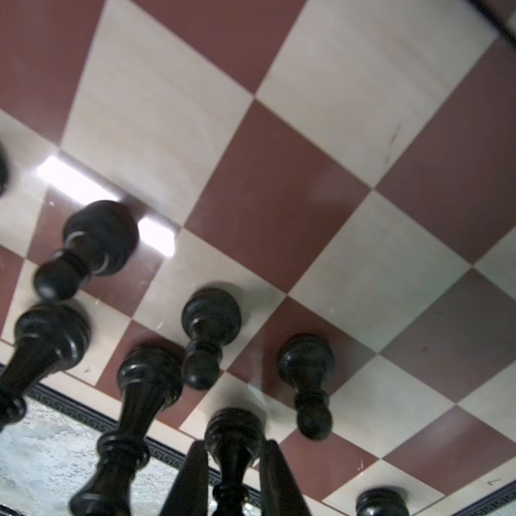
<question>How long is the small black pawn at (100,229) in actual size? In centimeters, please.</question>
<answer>close to 2.5 cm</answer>
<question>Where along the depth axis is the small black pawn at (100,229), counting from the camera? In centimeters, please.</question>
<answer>About 7.3 cm from the camera.</answer>
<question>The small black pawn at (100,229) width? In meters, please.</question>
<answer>Around 0.014 m, I'd say.</answer>
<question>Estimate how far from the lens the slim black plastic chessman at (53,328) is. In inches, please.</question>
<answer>Somewhere near 3.4 in.</answer>
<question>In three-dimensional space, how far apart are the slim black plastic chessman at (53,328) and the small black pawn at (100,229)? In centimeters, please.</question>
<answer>That's roughly 3.2 cm.</answer>
